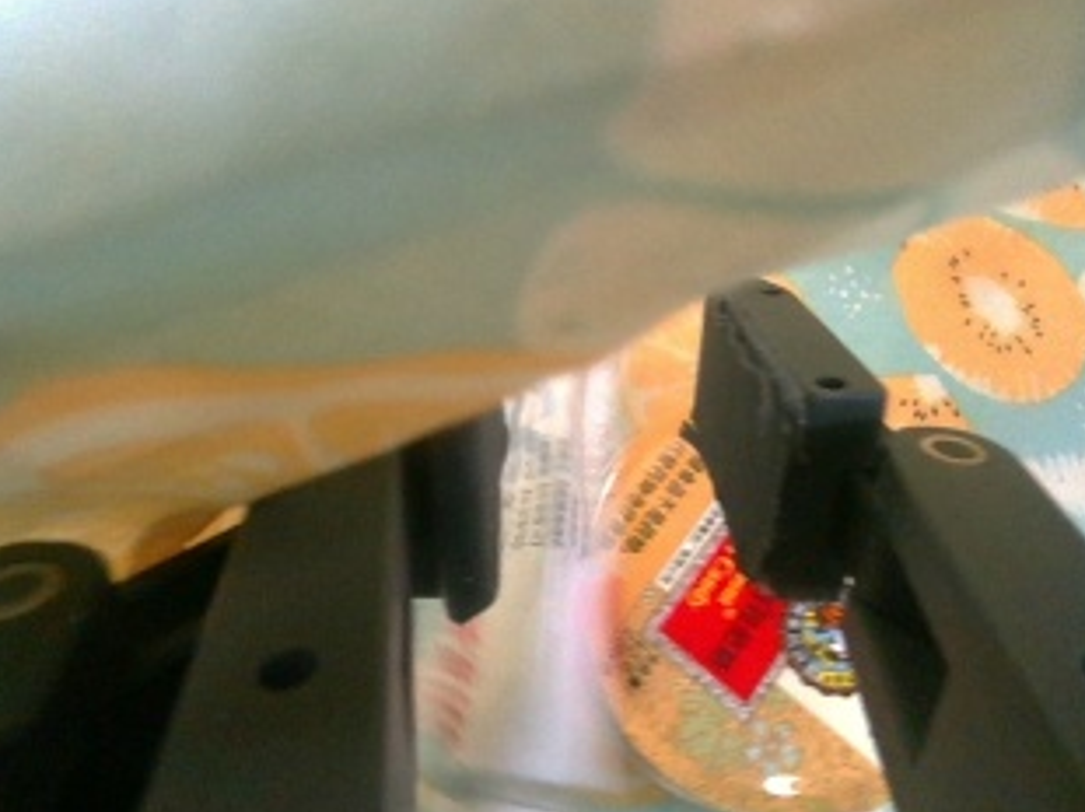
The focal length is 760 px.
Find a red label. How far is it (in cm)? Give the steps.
Position in the image: (722, 624)
Endpoints: (691, 587), (778, 652)
Size in the image = √((778 − 691)² + (652 − 587)²) = 109 px
True size ≈ 1.7 cm
Distance from the camera = focal length × true size ÷ size in the image = 760 × 1.7 ÷ 109 = 11.9 cm
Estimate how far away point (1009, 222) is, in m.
0.19
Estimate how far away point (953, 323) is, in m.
0.17
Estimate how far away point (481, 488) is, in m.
0.08
